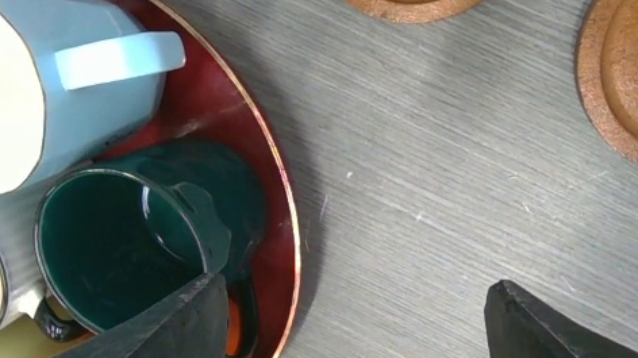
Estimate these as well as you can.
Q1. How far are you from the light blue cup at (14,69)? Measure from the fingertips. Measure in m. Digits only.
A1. 0.158

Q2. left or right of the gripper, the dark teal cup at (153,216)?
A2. left

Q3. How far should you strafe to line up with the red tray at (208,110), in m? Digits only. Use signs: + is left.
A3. +0.083

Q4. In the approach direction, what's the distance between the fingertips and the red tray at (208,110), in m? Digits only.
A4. 0.167

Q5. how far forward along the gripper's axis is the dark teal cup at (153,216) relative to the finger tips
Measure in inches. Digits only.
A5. 5.1

